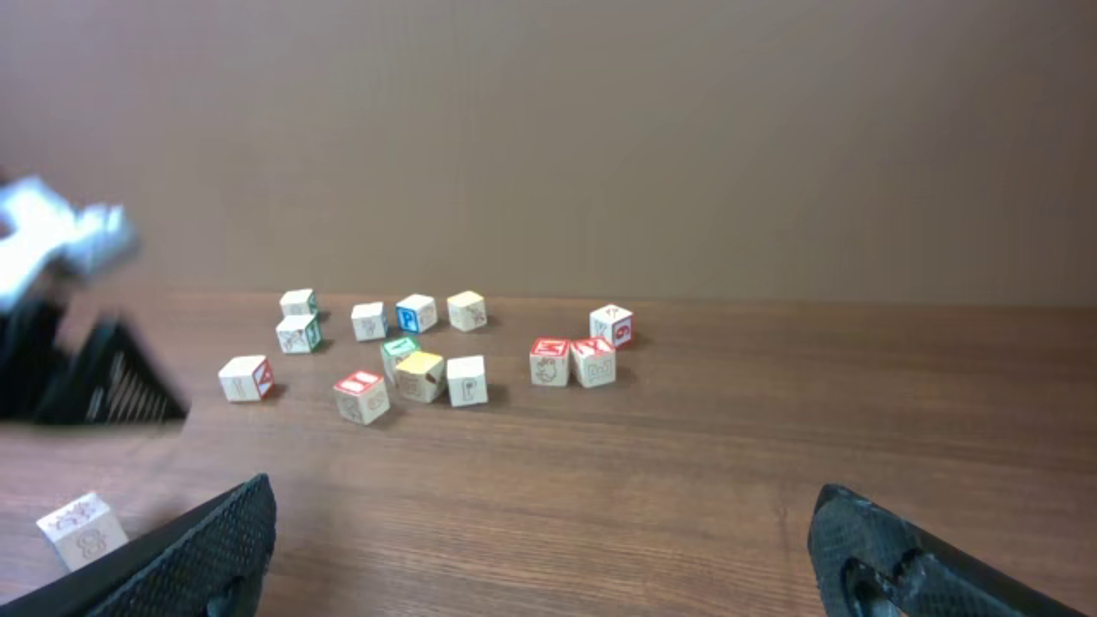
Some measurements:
Input: Suppose the cream cube at pixel (81, 528) gets flicked horizontally so it leaves the picture as soon as possible. Does it go right or left?
Output: left
Input: If the red-faced cube at pixel (360, 388) and the cream cube at pixel (81, 528) swapped places, would the red-faced cube at pixel (360, 388) end up farther right in the picture?
Output: no
Input: Imagine arms parked at each side of the frame. Which arm, left or right, would need to stretch less to reach the red-faced cube at pixel (360, 388)?
Output: left
Input: If the photo is rotated 90 degrees clockwise, which ends up farther right: the cream cube at pixel (81, 528) or the red-faced cube at pixel (360, 388)?
Output: the red-faced cube
